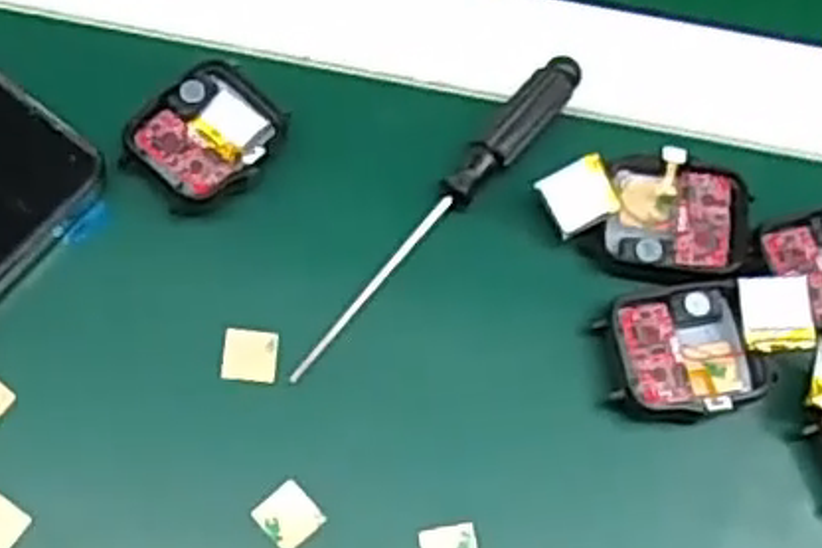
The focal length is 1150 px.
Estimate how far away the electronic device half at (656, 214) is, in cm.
34.3
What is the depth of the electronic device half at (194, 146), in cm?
35.0
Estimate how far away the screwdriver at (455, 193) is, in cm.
34.4
